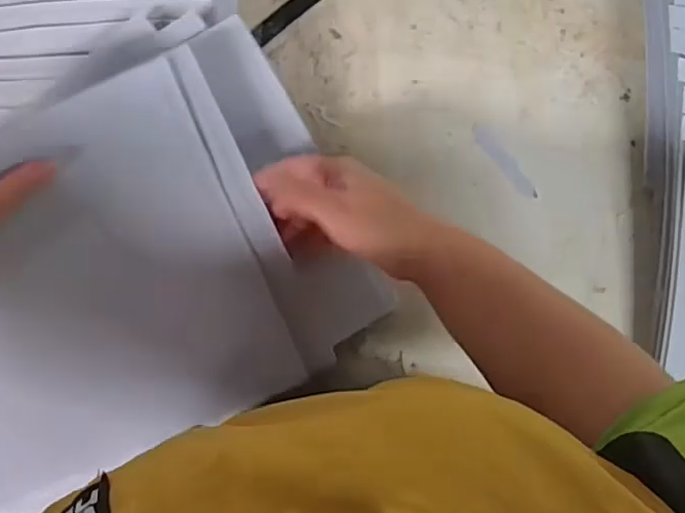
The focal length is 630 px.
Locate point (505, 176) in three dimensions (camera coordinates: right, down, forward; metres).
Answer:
(0.137, -0.068, 0.518)

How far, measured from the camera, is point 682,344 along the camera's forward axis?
476 mm

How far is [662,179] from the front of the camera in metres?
0.501

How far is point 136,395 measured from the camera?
1.473 ft

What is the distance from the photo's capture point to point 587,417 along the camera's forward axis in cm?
34.0

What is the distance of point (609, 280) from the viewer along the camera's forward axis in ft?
1.696

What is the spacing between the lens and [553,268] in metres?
0.516

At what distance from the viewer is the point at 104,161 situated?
426 mm

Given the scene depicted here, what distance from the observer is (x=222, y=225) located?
44.9 cm

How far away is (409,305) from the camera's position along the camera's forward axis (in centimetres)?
54.1
